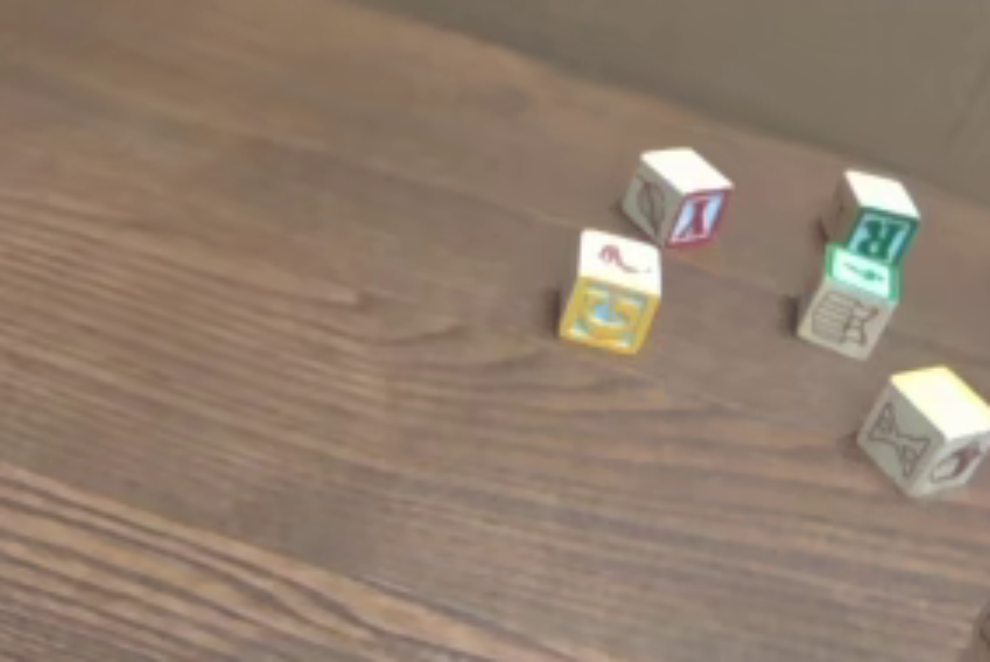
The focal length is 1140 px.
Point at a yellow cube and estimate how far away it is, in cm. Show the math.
Pixel: (617, 264)
Endpoints: (599, 348), (627, 239)
Size in pixels = √((627 − 599)² + (348 − 239)²) = 113 px
True size ≈ 4.0 cm
Depth = focal length × true size ÷ size in pixels = 1140 × 4.0 ÷ 113 = 40.4 cm
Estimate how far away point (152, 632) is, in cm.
27.0
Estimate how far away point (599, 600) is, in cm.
31.4
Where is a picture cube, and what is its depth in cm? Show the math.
Pixel: (680, 190)
Endpoints: (635, 177), (719, 219)
Size in pixels = √((719 − 635)² + (219 − 177)²) = 94 px
True size ≈ 4.0 cm
Depth = focal length × true size ÷ size in pixels = 1140 × 4.0 ÷ 94 = 48.5 cm
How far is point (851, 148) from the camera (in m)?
0.629
